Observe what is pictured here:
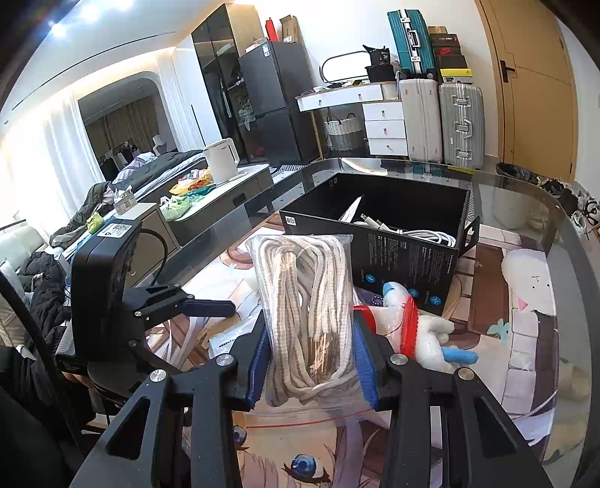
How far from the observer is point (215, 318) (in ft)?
0.77

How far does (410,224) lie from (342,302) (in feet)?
0.66

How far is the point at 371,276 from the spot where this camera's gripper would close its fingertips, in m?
0.09

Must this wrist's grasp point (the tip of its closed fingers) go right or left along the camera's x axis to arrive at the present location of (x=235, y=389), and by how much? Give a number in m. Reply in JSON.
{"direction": "left", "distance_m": 0.026}

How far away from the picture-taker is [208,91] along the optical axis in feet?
7.36

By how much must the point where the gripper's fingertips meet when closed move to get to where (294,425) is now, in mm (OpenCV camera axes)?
(-14, 83, 5)

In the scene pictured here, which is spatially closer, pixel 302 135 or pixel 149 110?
pixel 302 135

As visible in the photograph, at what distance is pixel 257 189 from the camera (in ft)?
3.66

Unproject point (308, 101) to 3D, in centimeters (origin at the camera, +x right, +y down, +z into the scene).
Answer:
(-2.5, -148.7, 178.5)

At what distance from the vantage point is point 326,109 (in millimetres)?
2071

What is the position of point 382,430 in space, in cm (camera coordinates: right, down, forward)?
(4.8, 11.6, 11.9)

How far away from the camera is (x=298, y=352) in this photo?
104 mm

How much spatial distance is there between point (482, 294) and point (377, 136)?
75.16 inches

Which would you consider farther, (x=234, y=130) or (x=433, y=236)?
(x=234, y=130)

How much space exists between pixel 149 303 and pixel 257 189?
1.03 metres

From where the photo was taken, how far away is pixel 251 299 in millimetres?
249

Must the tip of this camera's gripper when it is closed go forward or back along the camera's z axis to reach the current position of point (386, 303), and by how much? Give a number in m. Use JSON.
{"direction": "forward", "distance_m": 0.037}

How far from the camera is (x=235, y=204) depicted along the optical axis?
102.4cm

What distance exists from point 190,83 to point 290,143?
6.726ft

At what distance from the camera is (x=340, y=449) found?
11.4 cm

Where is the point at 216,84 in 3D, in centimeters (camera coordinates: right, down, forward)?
(-122.6, -226.0, 212.5)

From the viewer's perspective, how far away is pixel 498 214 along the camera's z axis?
286mm

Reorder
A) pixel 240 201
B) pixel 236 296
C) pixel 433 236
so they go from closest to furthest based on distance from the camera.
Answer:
pixel 433 236 < pixel 236 296 < pixel 240 201

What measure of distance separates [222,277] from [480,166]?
1.90 metres

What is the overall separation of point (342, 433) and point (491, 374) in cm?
12.3

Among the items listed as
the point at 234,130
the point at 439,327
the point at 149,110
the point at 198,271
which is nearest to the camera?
the point at 439,327

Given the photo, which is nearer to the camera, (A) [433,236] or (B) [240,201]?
(A) [433,236]
